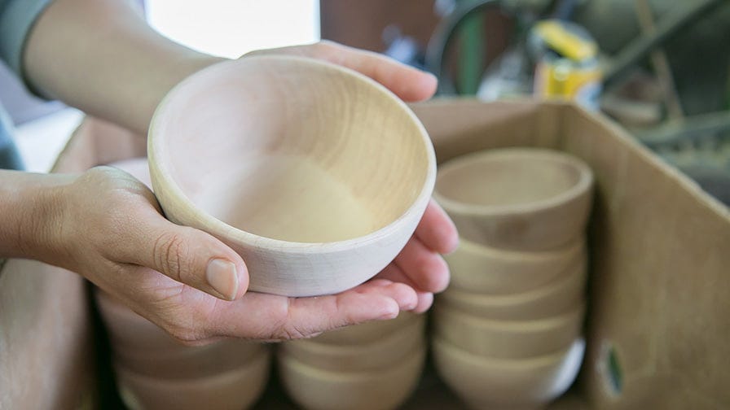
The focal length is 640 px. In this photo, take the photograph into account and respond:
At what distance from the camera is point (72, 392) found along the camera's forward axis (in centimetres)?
49

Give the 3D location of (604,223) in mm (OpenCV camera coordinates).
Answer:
(229, 17, 612)

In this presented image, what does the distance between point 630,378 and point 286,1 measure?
1470 millimetres

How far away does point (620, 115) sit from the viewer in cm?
97

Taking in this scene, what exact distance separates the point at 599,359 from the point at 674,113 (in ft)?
1.59

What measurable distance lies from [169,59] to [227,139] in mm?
88

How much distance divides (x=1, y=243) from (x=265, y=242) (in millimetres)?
167

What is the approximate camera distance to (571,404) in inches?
25.8

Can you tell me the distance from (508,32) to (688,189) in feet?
4.60

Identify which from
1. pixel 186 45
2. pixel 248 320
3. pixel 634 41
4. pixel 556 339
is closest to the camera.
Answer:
pixel 248 320

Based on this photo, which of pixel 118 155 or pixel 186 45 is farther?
pixel 118 155

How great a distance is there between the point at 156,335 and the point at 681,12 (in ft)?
2.79

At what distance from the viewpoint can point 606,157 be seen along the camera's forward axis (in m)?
0.60

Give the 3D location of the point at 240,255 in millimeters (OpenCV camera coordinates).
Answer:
(-61, 24, 313)

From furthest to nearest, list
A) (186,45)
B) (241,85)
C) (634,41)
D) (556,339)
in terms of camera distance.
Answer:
(634,41), (556,339), (186,45), (241,85)

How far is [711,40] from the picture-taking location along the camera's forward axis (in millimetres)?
935

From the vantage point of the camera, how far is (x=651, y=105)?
0.98 m

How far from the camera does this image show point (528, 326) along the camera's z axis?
0.58 m

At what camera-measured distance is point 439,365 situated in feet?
2.06

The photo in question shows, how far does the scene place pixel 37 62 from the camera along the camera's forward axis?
522 millimetres

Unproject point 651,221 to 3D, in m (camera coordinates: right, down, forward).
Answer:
(0.23, 0.01, 0.53)

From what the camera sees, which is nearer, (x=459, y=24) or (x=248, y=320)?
(x=248, y=320)

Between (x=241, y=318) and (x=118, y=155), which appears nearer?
(x=241, y=318)
